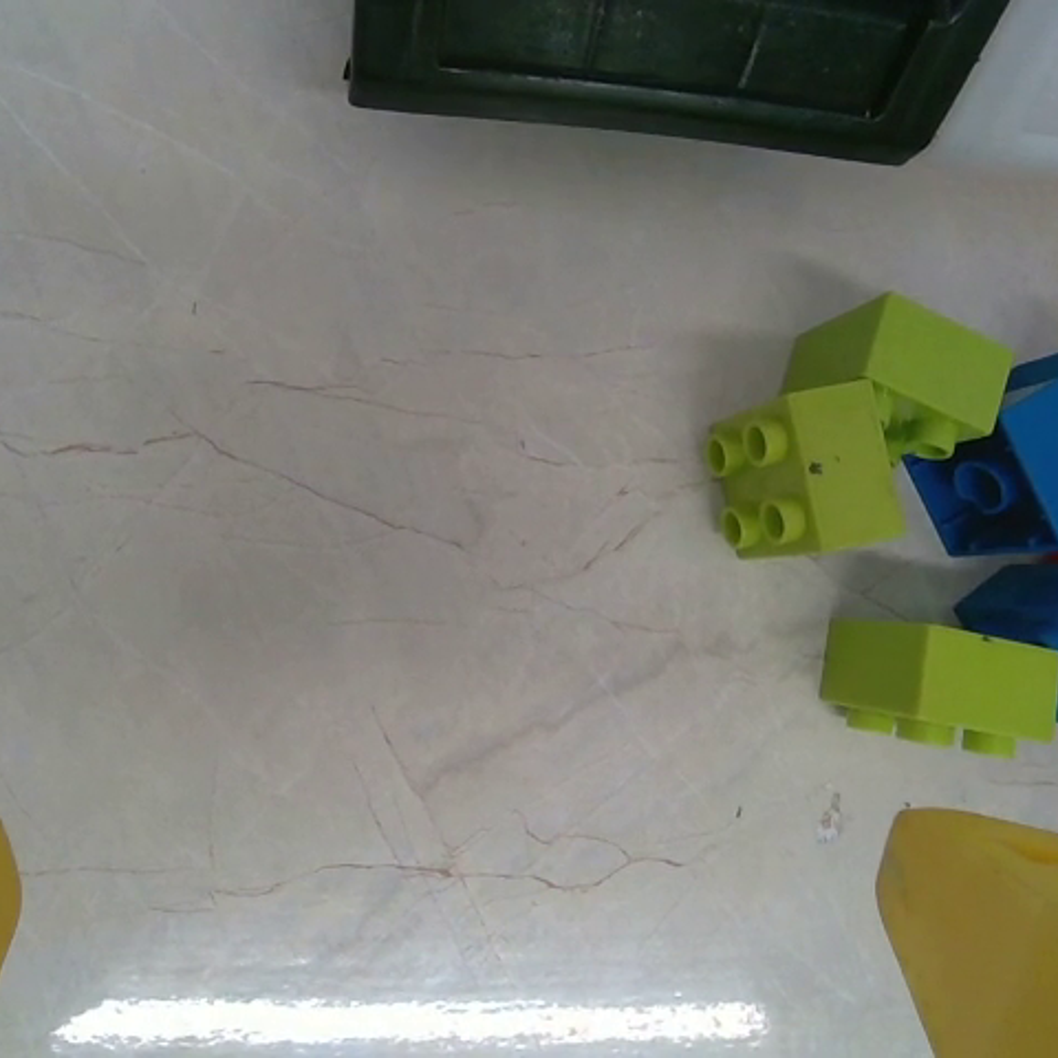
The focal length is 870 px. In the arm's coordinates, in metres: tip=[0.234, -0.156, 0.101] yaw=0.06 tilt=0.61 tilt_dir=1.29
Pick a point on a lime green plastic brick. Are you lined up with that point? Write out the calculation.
Lime green plastic brick: pixel (920, 682)
Spot straight below the gripper: (347, 753)
Error right in the picture ≈ 0.107 m
Error up in the picture ≈ 0.015 m
Picture right, in the arm's axes = (cos(yaw), sin(yaw)) = (cos(0.06), sin(0.06)) = (0.998, 0.060)
Picture up, in the arm's axes = (-sin(yaw), cos(yaw)) = (-0.060, 0.998)
Move = error right × picture right + error up × picture up = 0.107 × (0.998, 0.060) + 0.015 × (-0.060, 0.998) = (0.106, 0.021) m
New position = tip + move = (0.234, -0.156) + (0.106, 0.021) = (0.340, -0.135) m
Distance to move = √(0.106² + 0.021²) = 0.108 m
Lined up (within 0.02 m)? 0.108 ≥ 0.02, so no
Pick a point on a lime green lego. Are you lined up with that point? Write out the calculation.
Lime green lego: pixel (940, 375)
Spot straight below the gripper: (347, 753)
Error right in the picture ≈ 0.114 m
Error up in the picture ≈ 0.075 m
Picture right, in the arm's axes = (cos(yaw), sin(yaw)) = (cos(0.06), sin(0.06)) = (0.998, 0.060)
Picture up, in the arm's axes = (-sin(yaw), cos(yaw)) = (-0.060, 0.998)
Move = error right × picture right + error up × picture up = 0.114 × (0.998, 0.060) + 0.075 × (-0.060, 0.998) = (0.109, 0.082) m
New position = tip + move = (0.234, -0.156) + (0.109, 0.082) = (0.343, -0.074) m
Distance to move = √(0.109² + 0.082²) = 0.136 m
Lined up (within 0.02 m)? 0.136 ≥ 0.02, so no
